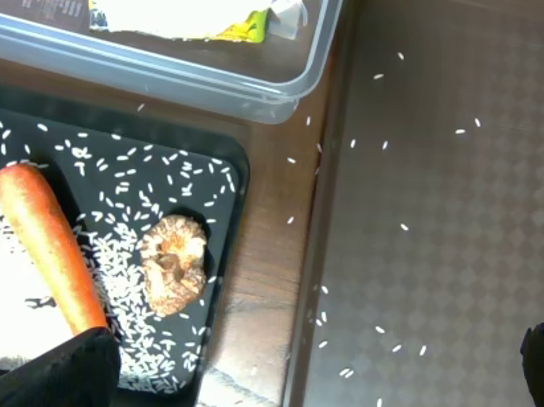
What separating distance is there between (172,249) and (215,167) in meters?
0.064

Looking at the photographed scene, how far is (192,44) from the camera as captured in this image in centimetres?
31.9

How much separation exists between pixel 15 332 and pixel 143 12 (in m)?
0.229

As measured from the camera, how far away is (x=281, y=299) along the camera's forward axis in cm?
30.7

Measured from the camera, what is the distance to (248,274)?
30.9cm

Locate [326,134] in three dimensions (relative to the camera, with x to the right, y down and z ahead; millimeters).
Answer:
(41, -51, 315)

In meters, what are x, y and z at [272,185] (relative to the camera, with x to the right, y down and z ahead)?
(0.001, -0.013, 0.314)

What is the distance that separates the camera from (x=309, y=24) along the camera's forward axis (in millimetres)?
317

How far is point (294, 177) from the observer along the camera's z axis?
0.314 meters

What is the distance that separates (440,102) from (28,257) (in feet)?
1.022

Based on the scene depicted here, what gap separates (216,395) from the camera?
11.89 inches

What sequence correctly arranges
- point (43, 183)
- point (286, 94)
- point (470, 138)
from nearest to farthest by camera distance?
point (286, 94), point (43, 183), point (470, 138)

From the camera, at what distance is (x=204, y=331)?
0.302 meters

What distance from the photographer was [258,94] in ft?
0.770

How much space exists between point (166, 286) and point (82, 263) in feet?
0.189

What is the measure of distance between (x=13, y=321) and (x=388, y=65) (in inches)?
12.43

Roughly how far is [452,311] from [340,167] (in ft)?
0.439

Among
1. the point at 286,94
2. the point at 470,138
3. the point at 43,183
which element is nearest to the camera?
the point at 286,94

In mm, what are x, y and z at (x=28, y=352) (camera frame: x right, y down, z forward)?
(-157, 97, 299)

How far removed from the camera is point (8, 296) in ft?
0.994

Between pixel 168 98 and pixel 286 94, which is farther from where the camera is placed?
pixel 168 98

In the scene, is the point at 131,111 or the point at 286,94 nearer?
the point at 286,94
